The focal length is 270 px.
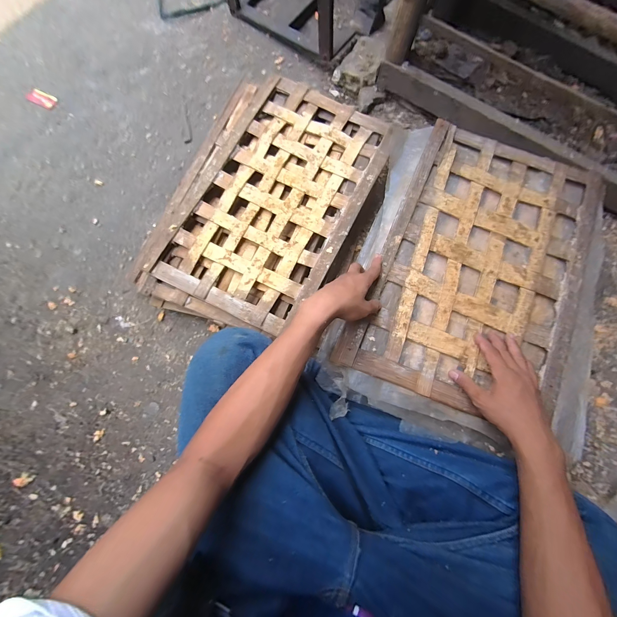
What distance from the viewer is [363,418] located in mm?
458

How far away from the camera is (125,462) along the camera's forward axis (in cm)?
50.4

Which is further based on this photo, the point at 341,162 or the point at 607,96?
the point at 607,96

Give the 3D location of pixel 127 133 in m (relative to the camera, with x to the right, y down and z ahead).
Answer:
(-0.477, -0.460, 0.704)

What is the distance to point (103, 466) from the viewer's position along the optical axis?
50.2 cm

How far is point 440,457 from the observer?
1.331ft

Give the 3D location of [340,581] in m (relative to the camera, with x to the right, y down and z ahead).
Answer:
(0.038, 0.320, 0.314)

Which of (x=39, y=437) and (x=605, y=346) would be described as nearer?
(x=39, y=437)

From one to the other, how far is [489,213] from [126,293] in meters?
0.777

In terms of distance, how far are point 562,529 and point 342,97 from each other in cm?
94.4

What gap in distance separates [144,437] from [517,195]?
2.817ft

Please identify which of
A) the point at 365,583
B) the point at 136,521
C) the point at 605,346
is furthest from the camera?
the point at 605,346

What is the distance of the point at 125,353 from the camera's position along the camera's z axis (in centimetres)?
56.7

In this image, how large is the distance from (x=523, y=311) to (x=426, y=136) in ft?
1.318

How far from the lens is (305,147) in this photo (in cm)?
59.0

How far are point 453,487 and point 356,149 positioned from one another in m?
0.642

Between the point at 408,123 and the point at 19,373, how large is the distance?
106.1 cm

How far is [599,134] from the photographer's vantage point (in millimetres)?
716

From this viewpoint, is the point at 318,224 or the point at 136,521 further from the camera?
the point at 318,224

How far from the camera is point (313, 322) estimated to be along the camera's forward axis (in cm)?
35.3

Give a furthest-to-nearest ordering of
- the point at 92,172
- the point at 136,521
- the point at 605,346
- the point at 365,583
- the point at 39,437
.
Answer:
the point at 92,172, the point at 605,346, the point at 39,437, the point at 365,583, the point at 136,521

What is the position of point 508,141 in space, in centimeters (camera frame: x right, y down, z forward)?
(45.6, -38.0, 61.0)

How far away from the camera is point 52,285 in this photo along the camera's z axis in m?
0.591
